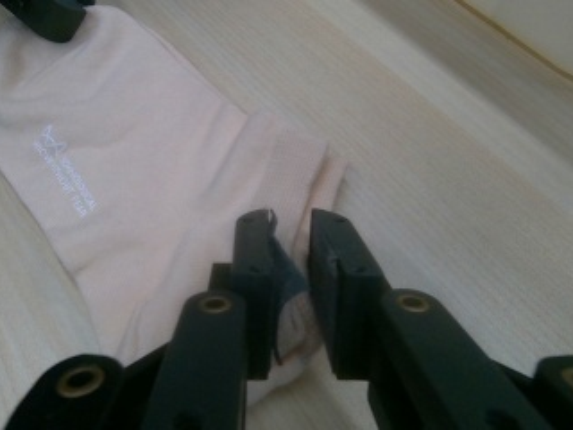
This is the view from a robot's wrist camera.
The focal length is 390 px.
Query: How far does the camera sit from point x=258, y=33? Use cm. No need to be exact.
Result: 17cm
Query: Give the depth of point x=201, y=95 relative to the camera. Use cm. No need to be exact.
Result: 15cm
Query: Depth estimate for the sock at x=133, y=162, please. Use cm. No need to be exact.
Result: 14cm
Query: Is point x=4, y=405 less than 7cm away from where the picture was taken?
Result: no
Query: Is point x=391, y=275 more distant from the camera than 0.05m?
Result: yes
